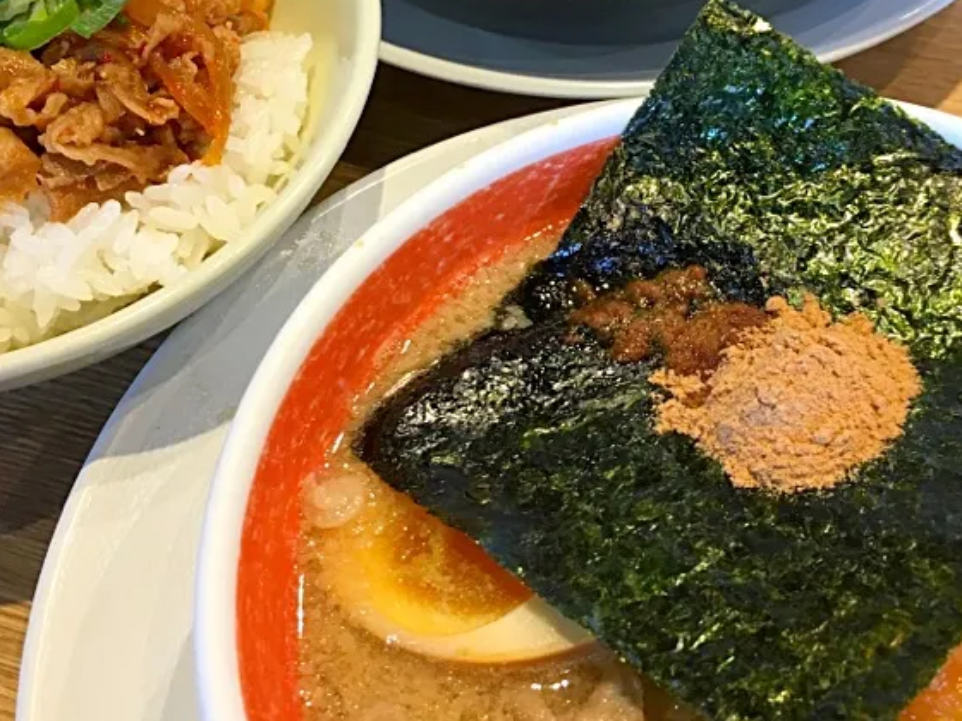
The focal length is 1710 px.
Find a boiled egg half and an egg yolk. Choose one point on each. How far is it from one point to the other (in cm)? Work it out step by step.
Boiled egg half: pixel (426, 579), depth ≈ 27.4 cm
Egg yolk: pixel (423, 569), depth ≈ 27.5 cm
Difference across the image ≈ 0.2 cm
Depth difference = 27.5 - 27.4 = 0.1 cm
Total distance = √(difference across the image² + depth difference²) = √(0.2² + 0.1²) = 0.2 cm
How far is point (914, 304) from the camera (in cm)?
28.3
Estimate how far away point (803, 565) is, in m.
0.260
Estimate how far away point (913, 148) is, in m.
0.285
